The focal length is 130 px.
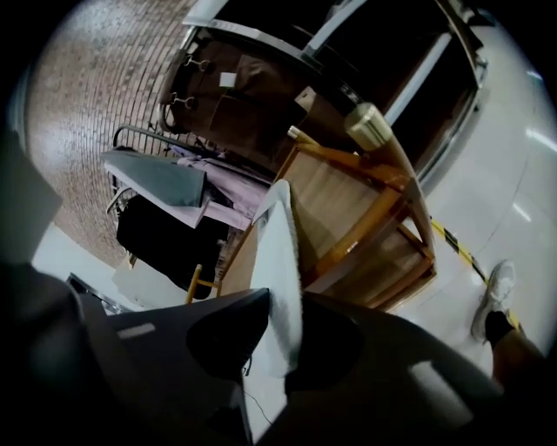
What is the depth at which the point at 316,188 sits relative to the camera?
0.539ft

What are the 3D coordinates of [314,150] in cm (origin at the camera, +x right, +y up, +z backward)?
(5.3, 10.9, -17.8)

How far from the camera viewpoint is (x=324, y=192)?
14.6 cm

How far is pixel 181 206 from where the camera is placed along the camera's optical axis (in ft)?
1.190

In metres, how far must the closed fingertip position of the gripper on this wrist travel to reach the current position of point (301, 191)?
0.144

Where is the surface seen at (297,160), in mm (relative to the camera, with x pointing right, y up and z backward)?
(39, 138, -272)

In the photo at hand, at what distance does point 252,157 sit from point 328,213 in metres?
0.343

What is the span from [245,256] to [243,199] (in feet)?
0.681

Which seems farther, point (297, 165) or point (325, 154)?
point (297, 165)

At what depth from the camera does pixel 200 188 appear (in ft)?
1.123

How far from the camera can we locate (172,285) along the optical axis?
1247 millimetres

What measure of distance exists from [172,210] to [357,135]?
0.499m

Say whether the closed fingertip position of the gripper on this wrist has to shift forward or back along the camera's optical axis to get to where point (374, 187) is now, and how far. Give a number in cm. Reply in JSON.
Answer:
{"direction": "back", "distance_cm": 2.0}

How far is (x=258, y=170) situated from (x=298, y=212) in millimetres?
429

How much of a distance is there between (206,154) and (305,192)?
52.2 cm

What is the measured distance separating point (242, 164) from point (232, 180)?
188 millimetres

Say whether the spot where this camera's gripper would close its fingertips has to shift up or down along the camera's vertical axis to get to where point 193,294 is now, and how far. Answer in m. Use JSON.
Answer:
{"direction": "down", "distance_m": 0.243}

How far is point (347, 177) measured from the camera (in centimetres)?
11.8

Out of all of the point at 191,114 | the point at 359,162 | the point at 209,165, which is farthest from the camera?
the point at 209,165

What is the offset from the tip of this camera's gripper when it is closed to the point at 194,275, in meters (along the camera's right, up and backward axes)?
(-0.370, -0.180, -0.399)

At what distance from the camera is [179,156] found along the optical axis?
457mm

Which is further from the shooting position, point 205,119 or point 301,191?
point 205,119

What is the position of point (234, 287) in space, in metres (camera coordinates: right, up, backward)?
(-0.135, -0.195, -0.363)

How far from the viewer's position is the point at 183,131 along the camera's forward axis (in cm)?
32.7

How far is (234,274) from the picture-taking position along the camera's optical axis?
0.408 metres

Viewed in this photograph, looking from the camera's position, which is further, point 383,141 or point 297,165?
point 297,165

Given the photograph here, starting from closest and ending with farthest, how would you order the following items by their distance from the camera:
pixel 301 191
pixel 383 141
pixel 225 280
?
pixel 383 141 < pixel 301 191 < pixel 225 280
